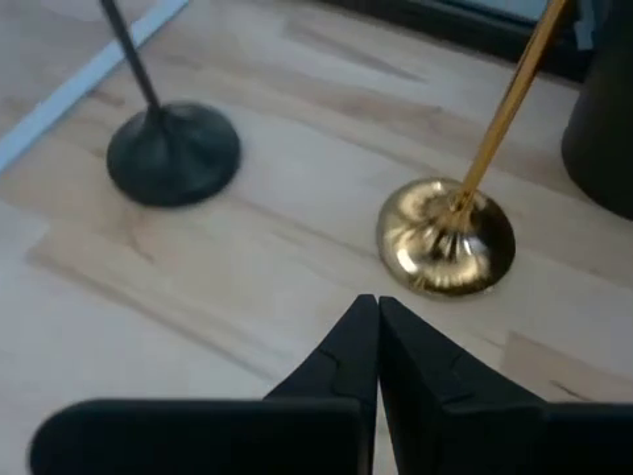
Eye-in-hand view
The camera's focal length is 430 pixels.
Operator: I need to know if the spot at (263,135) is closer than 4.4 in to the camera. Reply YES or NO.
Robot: NO.
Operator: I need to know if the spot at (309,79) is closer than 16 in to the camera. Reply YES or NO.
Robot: YES.
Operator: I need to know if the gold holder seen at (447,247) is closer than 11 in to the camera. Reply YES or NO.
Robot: YES.
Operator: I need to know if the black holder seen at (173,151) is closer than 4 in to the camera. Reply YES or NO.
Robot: NO.
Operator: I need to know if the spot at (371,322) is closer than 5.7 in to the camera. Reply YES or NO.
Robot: YES.
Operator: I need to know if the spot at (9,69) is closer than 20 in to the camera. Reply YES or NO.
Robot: YES.
